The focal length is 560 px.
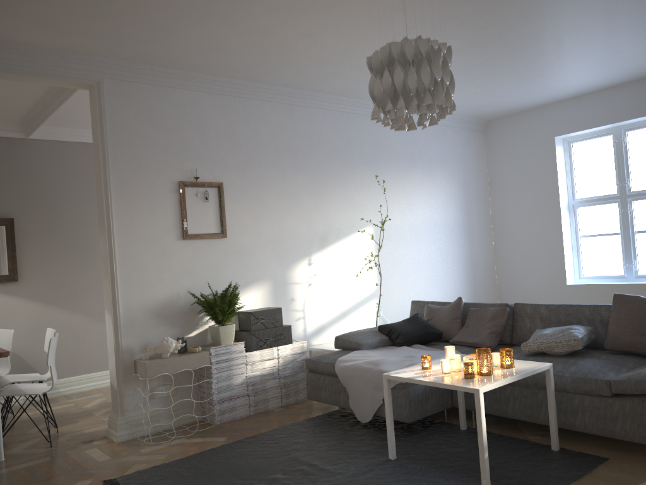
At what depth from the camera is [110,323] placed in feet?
13.6

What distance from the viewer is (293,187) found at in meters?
5.21

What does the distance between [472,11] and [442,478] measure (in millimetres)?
2945

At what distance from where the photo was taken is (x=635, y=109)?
19.0 ft

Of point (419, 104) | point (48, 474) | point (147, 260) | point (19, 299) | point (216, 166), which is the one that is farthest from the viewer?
point (19, 299)

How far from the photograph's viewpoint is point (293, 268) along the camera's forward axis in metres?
5.15

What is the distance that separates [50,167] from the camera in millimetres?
5876

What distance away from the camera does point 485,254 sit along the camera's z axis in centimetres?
706

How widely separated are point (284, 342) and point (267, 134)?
6.13ft

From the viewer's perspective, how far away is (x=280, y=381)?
184 inches

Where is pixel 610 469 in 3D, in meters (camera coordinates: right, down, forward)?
(1.50, 1.14, 2.92)

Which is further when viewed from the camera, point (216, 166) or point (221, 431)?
point (216, 166)

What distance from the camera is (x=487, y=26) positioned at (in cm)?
404

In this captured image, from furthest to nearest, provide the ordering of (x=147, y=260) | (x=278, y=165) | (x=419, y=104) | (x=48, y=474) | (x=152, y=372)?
1. (x=278, y=165)
2. (x=147, y=260)
3. (x=152, y=372)
4. (x=48, y=474)
5. (x=419, y=104)

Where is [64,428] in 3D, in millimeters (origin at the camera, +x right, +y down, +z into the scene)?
(-2095, 1431, 4525)

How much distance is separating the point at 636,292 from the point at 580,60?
99.1 inches

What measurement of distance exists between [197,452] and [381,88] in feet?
8.75

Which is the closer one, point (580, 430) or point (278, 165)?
point (580, 430)

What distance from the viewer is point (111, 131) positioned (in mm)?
4171

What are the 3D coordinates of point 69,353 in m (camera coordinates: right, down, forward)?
(-2.67, 1.07, 5.88)

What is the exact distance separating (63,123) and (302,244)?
2.79m

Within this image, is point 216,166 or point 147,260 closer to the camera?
point 147,260

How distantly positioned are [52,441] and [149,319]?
1145 millimetres
